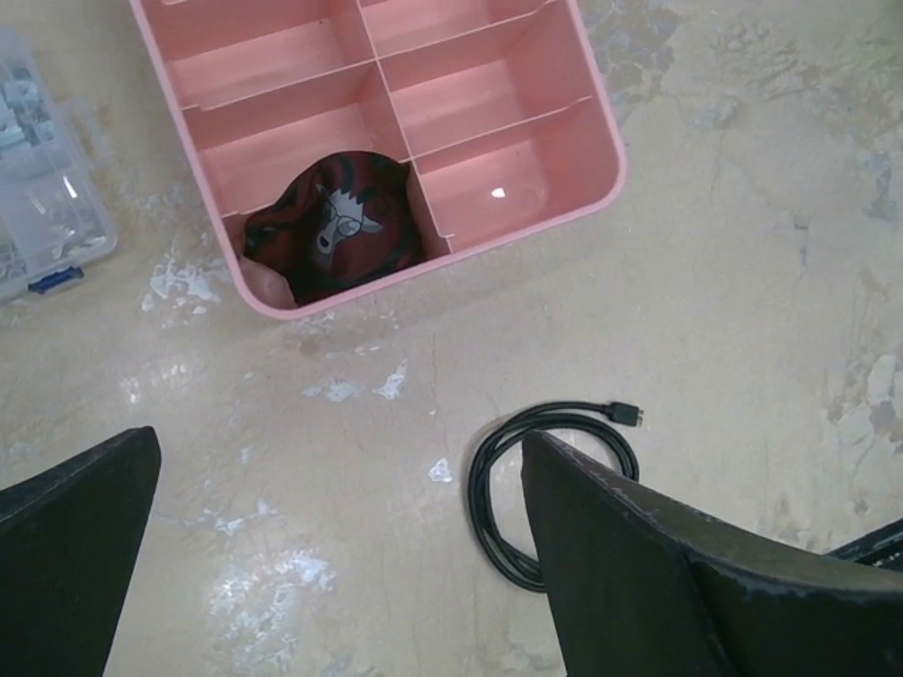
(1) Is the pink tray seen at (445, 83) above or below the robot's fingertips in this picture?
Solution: above
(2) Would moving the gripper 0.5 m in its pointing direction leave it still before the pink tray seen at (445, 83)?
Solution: no
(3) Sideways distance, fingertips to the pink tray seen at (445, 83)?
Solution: 0.060 m right
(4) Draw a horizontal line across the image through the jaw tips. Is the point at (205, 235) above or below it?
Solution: above
